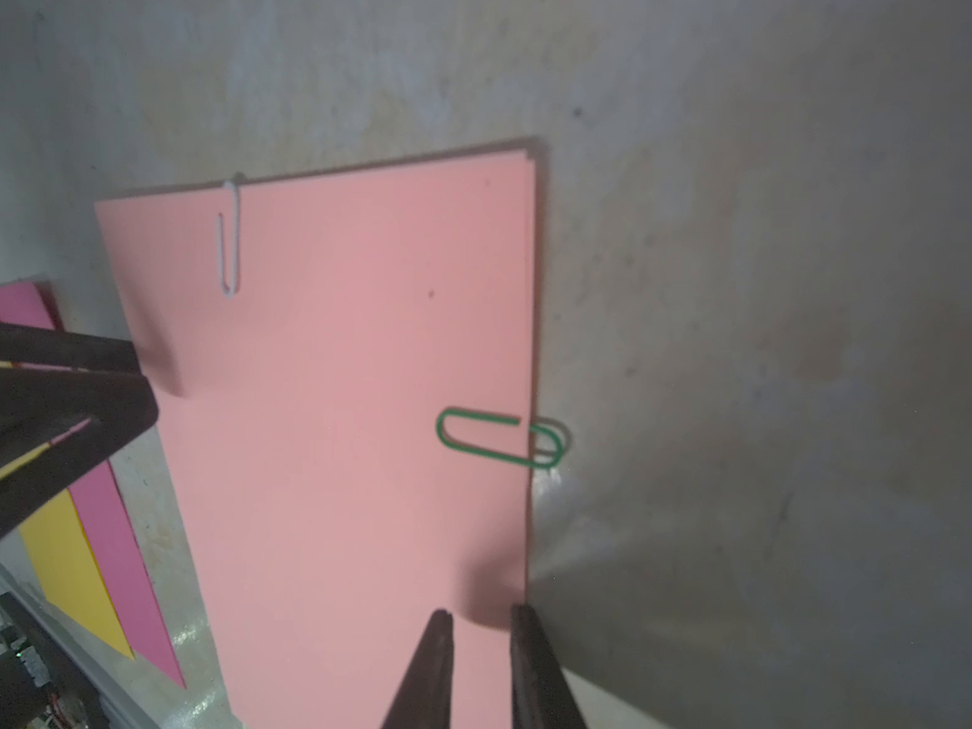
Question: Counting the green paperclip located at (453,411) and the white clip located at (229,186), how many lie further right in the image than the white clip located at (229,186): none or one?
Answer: One.

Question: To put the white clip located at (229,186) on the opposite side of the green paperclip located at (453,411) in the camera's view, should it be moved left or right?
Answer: Right.

